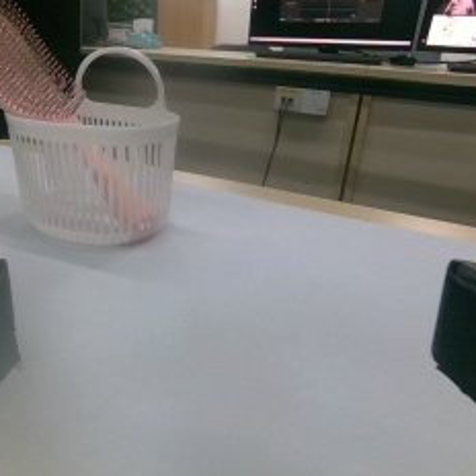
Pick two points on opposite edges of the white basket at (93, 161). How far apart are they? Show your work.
Real span: about 12.8 cm
Edges: (14, 163), (176, 134)
Apparent span = sqrt((176 - 14)^2 + (163 - 134)^2) = 165 px
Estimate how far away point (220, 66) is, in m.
1.497
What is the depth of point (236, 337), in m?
0.254
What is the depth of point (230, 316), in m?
0.273
